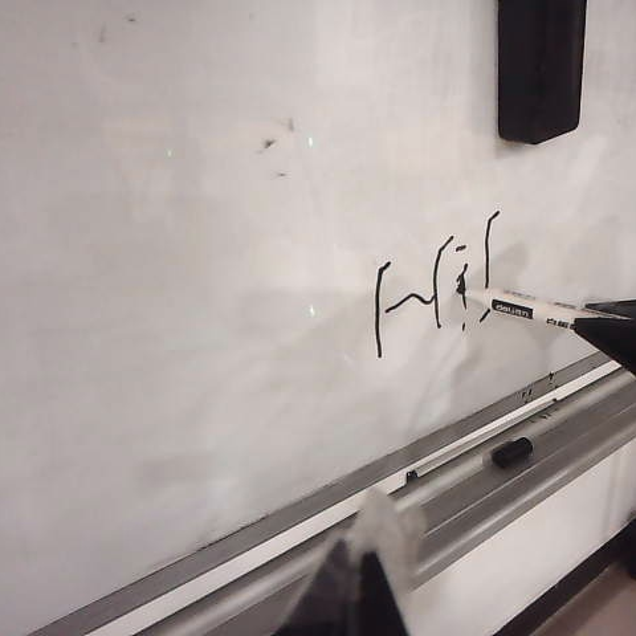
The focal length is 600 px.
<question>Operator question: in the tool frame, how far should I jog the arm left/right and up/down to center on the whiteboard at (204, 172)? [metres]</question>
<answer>Move 0.078 metres to the left and 0.111 metres up.</answer>
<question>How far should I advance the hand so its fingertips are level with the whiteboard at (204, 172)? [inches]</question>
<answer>Around 4.4 inches to go.</answer>
